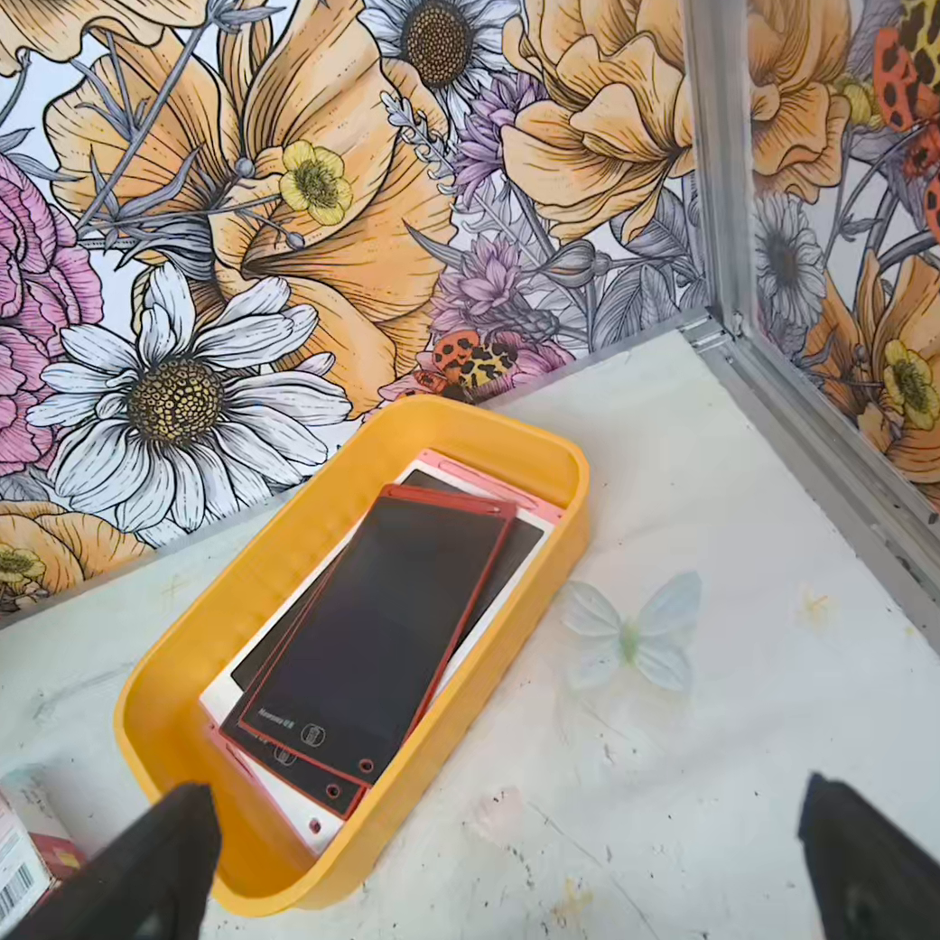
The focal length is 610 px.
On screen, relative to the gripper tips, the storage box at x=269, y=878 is lower.
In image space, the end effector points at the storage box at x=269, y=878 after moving down.
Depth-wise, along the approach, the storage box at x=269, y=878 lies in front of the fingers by 6.1 in.
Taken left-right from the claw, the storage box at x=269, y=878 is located 5.7 in left.
